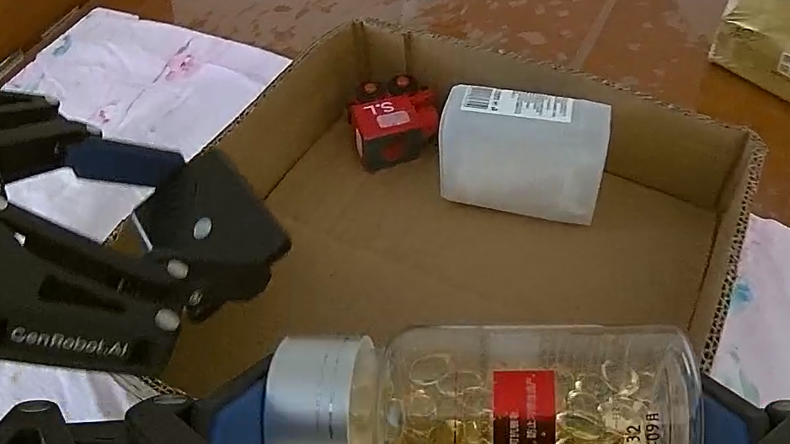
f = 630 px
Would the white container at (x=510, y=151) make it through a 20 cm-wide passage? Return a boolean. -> True
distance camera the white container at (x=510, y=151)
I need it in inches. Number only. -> 12.1
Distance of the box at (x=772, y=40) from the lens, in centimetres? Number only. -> 41.5
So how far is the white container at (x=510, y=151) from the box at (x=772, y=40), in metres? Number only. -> 0.249
